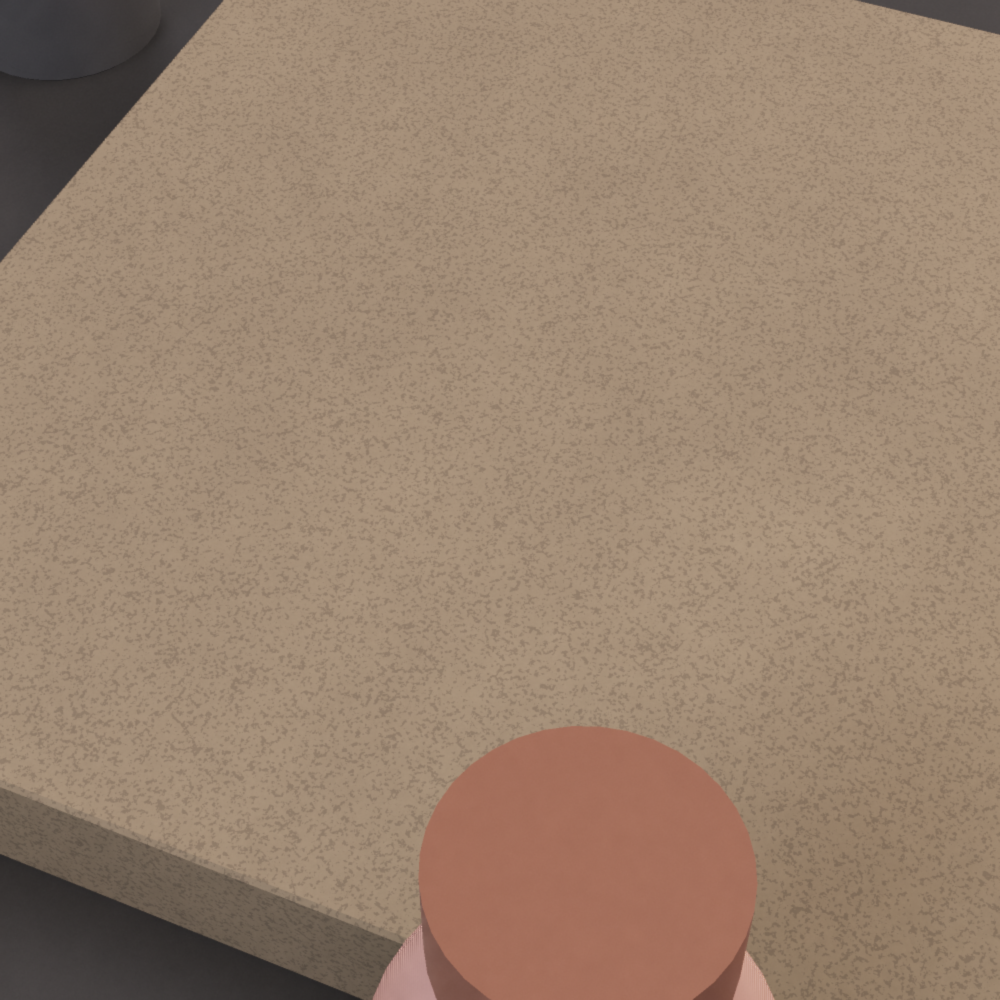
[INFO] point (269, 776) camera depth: 295 millimeters.
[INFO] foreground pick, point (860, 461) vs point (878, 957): Point (878, 957).
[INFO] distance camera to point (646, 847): 169 millimeters.
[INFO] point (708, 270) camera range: 367 millimeters.
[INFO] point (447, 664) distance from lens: 308 millimeters.
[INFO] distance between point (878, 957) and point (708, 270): 145 millimeters.
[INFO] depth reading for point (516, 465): 335 millimeters.
